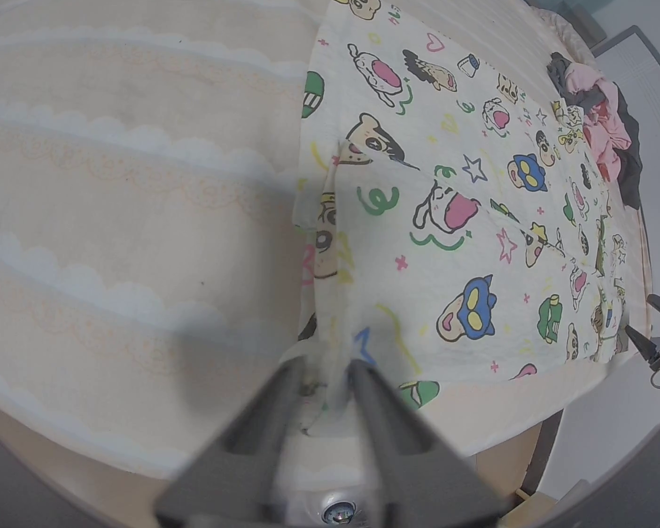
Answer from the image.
### Looking at this photo, what's the depth of the point at <508, 283>?
A. 0.071 m
B. 0.273 m
C. 0.139 m
C

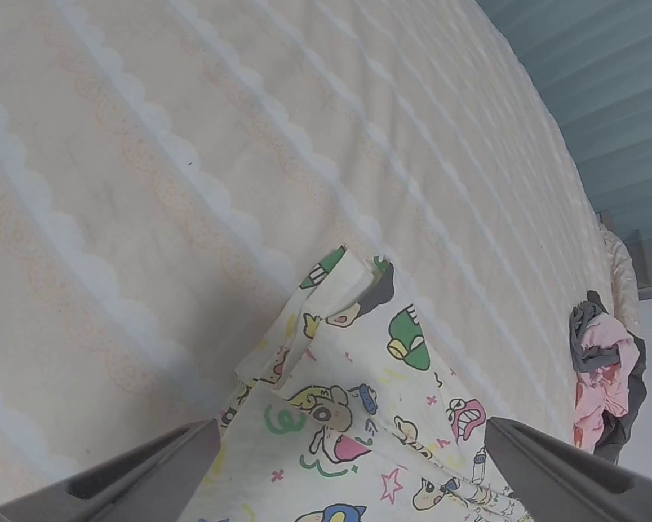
### Looking at this photo, what's the depth of the point at <511, 286>?
A. 0.154 m
B. 0.330 m
B

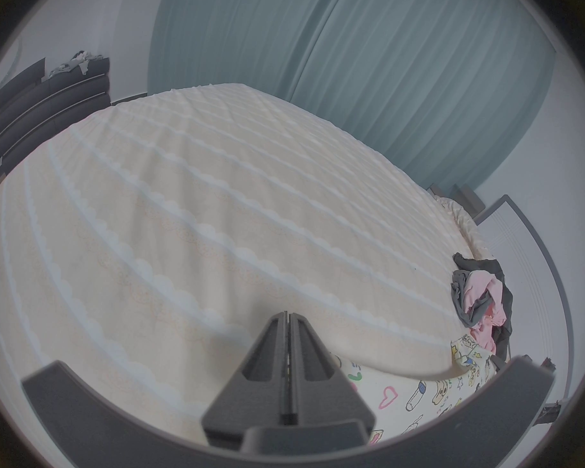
### Looking at this photo, what's the depth of the point at <168, 252>?
A. 0.303 m
B. 0.146 m
B

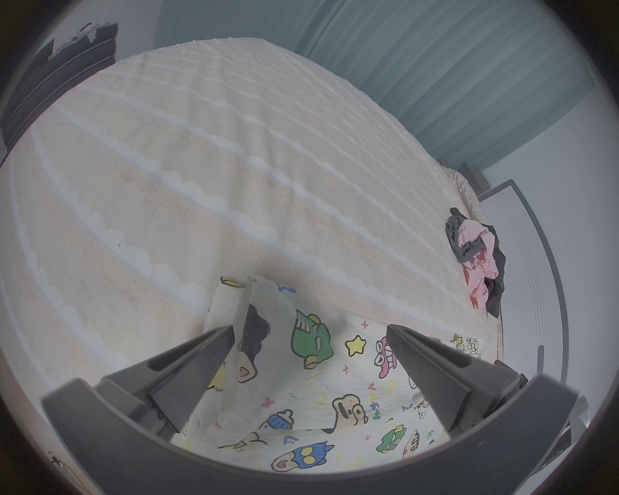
### Looking at this photo, what's the depth of the point at <437, 273>?
A. 0.535 m
B. 0.297 m
B

